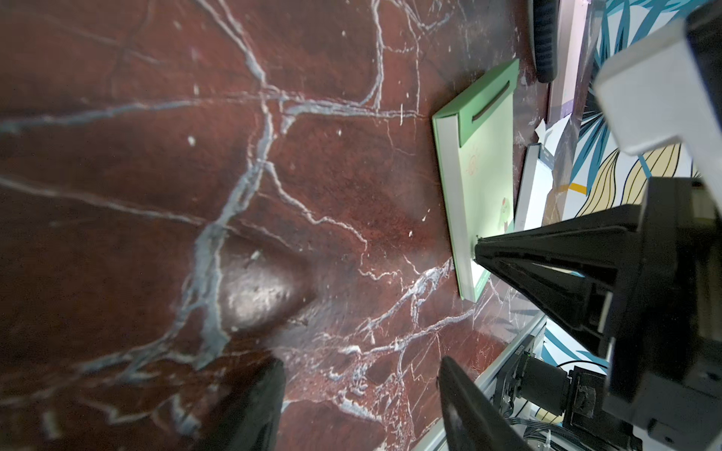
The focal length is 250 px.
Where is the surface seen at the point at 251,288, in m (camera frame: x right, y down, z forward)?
(-0.037, 0.020, 0.085)

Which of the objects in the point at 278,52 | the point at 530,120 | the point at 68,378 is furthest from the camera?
the point at 530,120

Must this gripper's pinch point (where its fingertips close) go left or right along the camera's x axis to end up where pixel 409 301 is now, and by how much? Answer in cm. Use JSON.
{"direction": "right", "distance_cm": 3.1}

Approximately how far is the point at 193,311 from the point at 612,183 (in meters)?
0.809

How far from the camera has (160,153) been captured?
6.3cm

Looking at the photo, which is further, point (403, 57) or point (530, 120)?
point (530, 120)

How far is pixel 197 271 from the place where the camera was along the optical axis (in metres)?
0.073

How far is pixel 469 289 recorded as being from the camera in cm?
19.9

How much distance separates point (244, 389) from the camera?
8.9 centimetres

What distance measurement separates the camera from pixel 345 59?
0.097 m

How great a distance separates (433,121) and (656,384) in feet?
0.459

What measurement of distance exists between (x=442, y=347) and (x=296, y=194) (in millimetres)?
179

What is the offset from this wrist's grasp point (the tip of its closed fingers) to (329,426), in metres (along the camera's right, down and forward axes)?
(-0.015, 0.042, 0.029)

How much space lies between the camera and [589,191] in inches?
23.72

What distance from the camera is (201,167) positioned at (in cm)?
7.0

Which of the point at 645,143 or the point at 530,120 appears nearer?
the point at 645,143

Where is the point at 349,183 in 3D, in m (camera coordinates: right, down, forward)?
(-0.004, -0.017, 0.109)

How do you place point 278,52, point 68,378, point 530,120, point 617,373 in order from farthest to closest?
point 530,120 > point 617,373 > point 278,52 > point 68,378

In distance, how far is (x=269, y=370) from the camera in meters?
0.086

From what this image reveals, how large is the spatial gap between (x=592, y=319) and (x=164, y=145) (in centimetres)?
19.9

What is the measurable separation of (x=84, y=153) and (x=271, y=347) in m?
0.075

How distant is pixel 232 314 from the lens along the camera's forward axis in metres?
0.082

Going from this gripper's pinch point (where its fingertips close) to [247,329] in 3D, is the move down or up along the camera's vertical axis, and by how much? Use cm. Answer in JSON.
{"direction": "up", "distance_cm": 1.7}

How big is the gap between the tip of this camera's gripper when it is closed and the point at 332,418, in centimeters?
5.0

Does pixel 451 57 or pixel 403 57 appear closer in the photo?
pixel 403 57

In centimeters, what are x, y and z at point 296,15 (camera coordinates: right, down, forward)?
(-2.0, -6.3, 8.1)

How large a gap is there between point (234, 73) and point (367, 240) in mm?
80
